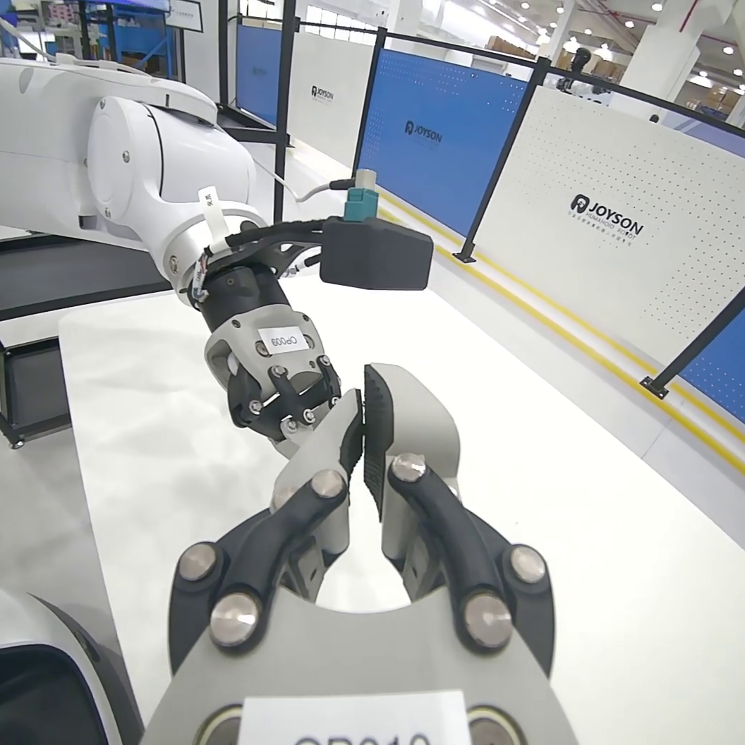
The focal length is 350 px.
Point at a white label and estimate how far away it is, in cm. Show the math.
Location: (403, 717)
Edge pixels: (242, 717), (467, 717)
Span in the image = 467 − 242 = 225 px
Real span ≈ 3.2 cm
Depth = focal length × real span / span in the image = 350 × 3.2 / 225 = 5.0 cm
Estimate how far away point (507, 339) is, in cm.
167.5
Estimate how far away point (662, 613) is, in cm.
31.5
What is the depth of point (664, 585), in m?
0.34
